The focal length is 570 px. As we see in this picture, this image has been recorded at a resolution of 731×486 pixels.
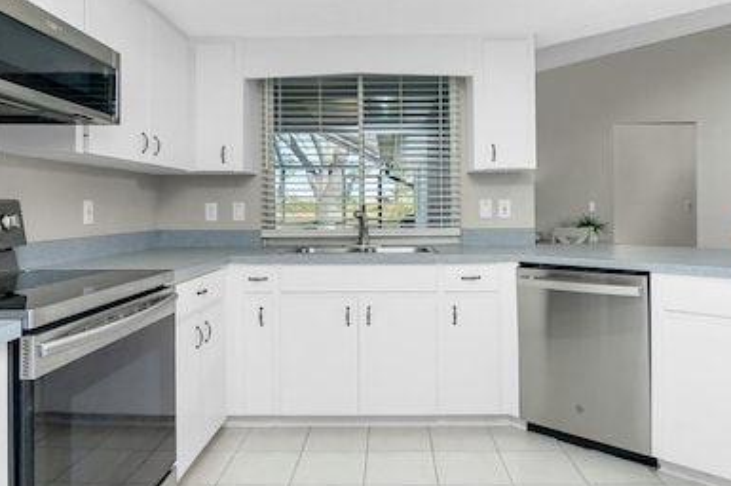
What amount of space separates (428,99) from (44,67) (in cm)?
227

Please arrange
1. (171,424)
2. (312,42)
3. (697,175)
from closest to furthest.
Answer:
(171,424), (312,42), (697,175)

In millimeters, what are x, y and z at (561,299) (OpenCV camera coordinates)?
(925, 261, 2662)

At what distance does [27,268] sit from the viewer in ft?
7.28

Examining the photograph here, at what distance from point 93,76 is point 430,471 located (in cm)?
201

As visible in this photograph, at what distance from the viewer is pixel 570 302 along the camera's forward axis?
2.63 meters

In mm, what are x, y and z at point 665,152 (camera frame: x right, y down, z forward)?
(3511, -1058, 6464)

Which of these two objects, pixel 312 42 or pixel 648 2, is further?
pixel 312 42

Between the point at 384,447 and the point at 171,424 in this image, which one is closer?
the point at 171,424

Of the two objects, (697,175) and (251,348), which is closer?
(251,348)

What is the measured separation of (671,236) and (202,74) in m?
5.67

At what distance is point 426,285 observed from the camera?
286 centimetres

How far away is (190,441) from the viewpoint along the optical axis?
2.41m

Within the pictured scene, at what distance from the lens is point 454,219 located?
346cm

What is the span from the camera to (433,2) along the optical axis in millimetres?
2658

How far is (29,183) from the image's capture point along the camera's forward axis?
2.29 meters

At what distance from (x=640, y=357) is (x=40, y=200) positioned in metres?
2.58

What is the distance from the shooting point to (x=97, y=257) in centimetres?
274

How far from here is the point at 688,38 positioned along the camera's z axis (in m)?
6.38

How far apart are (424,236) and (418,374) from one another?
0.92 metres

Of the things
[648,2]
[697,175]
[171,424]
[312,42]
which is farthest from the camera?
[697,175]

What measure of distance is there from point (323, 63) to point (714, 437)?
2.61 metres

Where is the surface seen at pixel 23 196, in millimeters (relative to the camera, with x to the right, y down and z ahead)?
(-1322, -185, 2255)
